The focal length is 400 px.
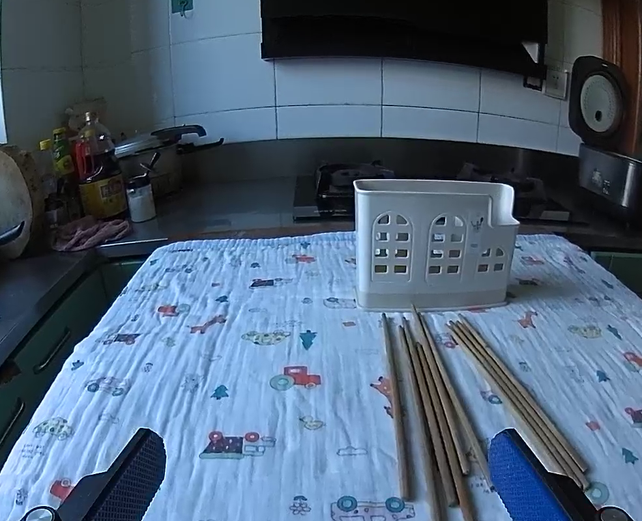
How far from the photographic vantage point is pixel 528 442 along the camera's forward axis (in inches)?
10.43

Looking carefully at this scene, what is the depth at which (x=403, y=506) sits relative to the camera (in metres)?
0.226

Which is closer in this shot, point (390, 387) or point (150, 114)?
point (390, 387)

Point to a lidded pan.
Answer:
[161,150]

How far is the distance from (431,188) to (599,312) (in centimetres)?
28.8

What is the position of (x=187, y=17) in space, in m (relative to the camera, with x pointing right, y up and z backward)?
(-0.416, 0.786, -1.056)

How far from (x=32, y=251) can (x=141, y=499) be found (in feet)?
3.049

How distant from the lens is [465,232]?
0.426 meters

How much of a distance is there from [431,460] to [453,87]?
1.219 m

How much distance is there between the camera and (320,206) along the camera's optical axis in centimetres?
92.9

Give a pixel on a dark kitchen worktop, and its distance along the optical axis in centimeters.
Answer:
(219,206), 98.4 centimeters

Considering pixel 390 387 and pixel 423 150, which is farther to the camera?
pixel 423 150

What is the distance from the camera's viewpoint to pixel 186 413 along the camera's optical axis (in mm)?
314

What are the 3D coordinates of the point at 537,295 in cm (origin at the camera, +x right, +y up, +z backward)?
(29.6, -4.0, -49.4)

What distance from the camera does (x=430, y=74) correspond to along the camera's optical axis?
3.819ft

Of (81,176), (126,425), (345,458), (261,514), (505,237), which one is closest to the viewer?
(261,514)

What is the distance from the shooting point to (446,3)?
0.985 meters

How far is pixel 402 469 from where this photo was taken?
250 millimetres

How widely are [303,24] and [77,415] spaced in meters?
1.139
